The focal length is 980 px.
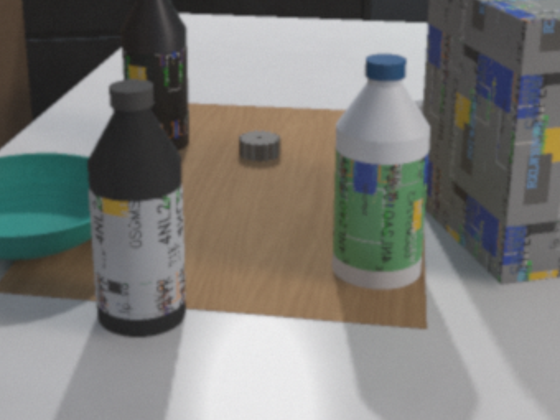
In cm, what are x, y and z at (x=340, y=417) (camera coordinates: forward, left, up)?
(62.6, -3.7, -12.8)

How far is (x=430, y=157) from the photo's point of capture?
876 mm

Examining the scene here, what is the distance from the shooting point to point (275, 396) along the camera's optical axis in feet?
2.113

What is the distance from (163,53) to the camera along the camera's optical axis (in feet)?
3.208

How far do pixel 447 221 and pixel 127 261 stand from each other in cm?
30.9

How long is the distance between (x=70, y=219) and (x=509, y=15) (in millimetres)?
410

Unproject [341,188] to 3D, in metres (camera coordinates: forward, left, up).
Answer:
(0.755, -0.047, 0.016)

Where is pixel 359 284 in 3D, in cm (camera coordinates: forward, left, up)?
(77.3, -6.1, -5.7)

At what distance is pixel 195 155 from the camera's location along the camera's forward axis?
3.341 feet

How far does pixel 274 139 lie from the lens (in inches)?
39.84

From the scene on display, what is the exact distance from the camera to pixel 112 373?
0.663 m

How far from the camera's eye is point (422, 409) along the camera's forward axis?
2.086 feet

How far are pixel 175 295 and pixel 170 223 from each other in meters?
0.058

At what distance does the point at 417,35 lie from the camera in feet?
4.802

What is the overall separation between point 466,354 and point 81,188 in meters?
0.384

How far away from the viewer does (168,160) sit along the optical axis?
2.177 feet
